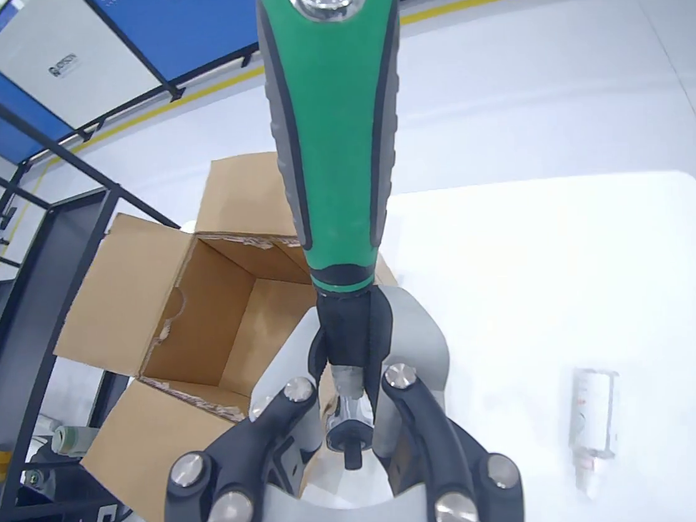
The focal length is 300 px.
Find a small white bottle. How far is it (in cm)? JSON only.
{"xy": [593, 419], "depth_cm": 31.7}
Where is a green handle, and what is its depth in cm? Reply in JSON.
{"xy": [332, 122], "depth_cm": 6.0}
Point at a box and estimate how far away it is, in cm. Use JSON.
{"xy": [217, 317], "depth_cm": 50.9}
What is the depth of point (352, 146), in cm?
6.4
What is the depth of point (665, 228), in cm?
37.4
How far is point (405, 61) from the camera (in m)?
1.596
